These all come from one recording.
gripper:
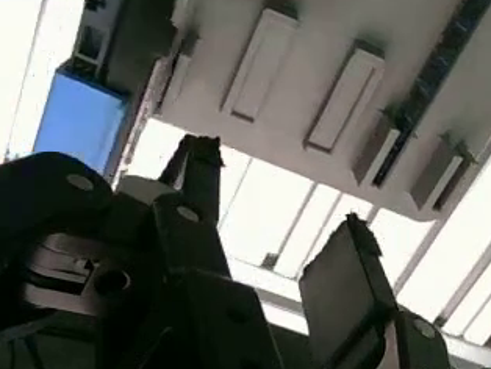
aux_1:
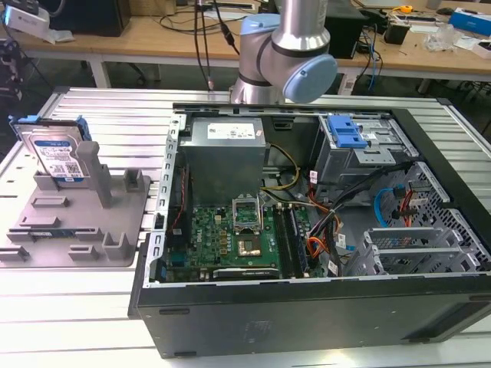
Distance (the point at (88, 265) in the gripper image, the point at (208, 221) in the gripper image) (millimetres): 24
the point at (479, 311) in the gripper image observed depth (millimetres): 392
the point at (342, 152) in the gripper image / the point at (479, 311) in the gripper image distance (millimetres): 150
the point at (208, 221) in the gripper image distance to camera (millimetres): 115
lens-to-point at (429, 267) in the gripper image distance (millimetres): 379
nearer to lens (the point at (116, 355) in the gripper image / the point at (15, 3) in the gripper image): point at (116, 355) in the gripper image
